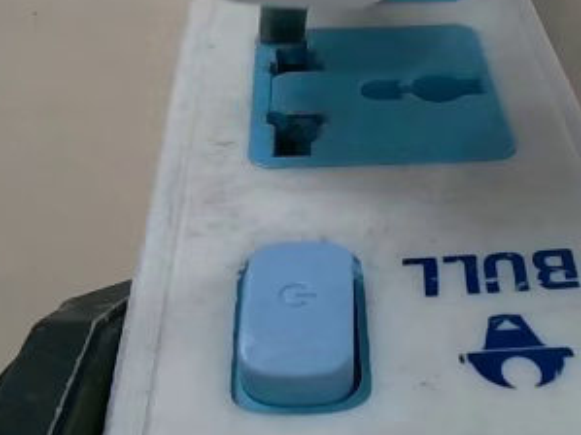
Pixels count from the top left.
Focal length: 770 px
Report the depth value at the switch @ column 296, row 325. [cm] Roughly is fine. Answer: 7
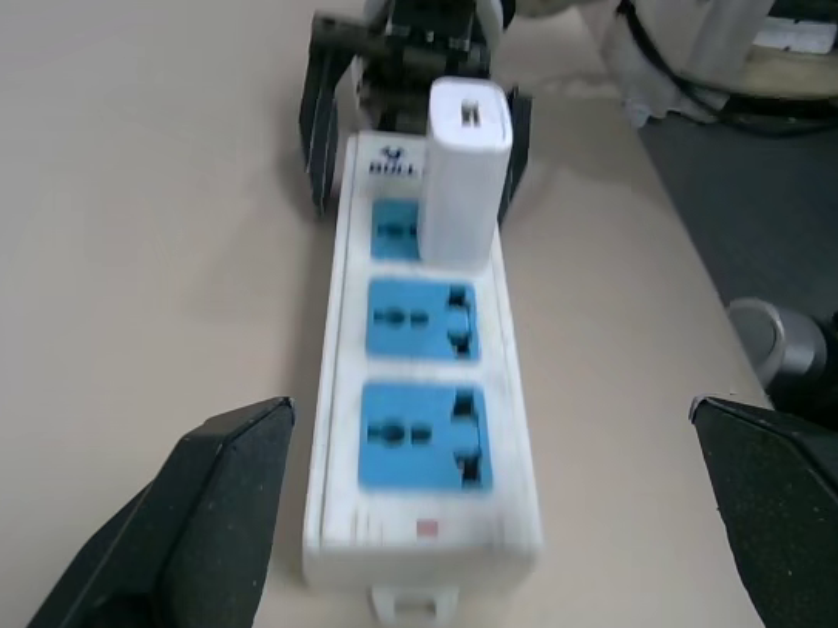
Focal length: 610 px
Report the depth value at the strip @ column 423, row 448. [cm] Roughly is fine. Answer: 15
